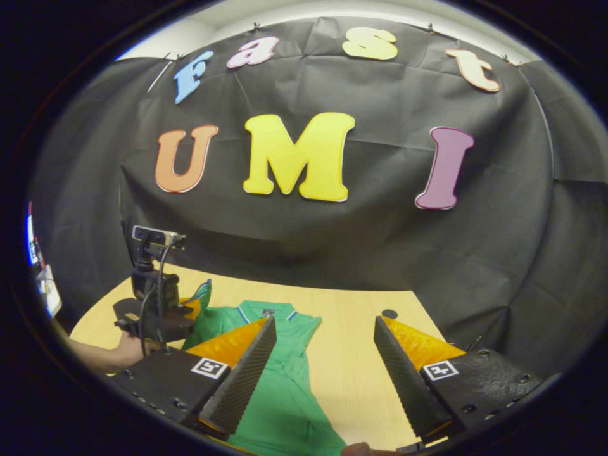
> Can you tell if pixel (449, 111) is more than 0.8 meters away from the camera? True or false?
false
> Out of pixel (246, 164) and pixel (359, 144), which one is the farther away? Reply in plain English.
Pixel (246, 164), it's more distant.
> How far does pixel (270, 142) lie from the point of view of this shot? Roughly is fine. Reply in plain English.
0.58 meters, roughly.
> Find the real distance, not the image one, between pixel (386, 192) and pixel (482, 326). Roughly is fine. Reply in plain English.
Around 0.81 meters.
